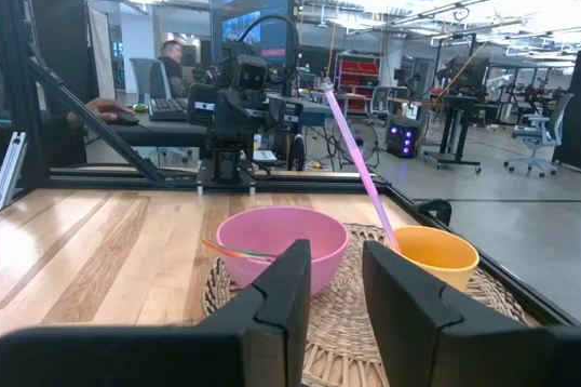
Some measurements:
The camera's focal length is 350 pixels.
(1) What's the sideways correction so the jaws line up with the yellow cup in cm?
Solution: 11.5 cm to the right.
(2) What's the sideways correction so the jaws line up with the lilac straw in cm?
Solution: 4.3 cm to the right.
(3) What's the sideways correction so the jaws line up with the pink bowl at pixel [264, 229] in cm?
Solution: 6.5 cm to the left.
(4) How far ahead along the tool axis is the lilac straw from the TCP in cm?
Solution: ~17.6 cm.
(5) how much further does the gripper need to advance to be level with the yellow cup
Use cm.
Solution: ~21.3 cm.
(6) What distance along the pointing axis separates the jaws from the pink bowl in cm?
Solution: ~32.0 cm.
